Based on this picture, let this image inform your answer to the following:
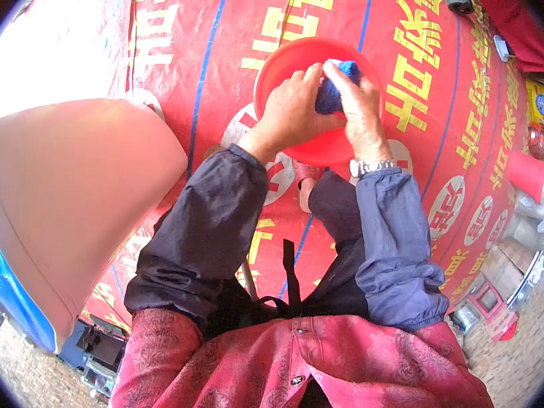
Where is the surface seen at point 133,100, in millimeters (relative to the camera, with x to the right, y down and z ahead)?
(-524, -394, 596)

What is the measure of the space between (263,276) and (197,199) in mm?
854

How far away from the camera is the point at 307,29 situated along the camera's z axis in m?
0.53

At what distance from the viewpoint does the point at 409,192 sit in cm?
22.4

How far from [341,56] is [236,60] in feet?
1.28

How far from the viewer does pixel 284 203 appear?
82.2 centimetres

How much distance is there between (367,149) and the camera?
238 millimetres

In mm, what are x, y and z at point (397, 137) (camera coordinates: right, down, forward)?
(508, -274, 712)

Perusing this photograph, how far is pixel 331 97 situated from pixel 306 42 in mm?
224

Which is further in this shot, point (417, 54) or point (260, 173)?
point (417, 54)

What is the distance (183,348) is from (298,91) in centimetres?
31.2

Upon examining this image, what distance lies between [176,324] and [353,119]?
0.31 meters

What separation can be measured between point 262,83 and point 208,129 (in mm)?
357

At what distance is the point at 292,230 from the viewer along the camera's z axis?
848 mm

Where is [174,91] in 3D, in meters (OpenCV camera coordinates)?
(-0.346, -0.401, 0.612)

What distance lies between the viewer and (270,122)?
0.768 ft

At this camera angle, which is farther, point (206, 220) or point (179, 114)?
point (179, 114)

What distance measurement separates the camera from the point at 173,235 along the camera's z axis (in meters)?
0.20

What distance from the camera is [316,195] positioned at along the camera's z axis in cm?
62.8

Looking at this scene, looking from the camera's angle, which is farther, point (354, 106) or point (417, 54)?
point (417, 54)

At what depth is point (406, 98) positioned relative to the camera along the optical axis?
634 mm
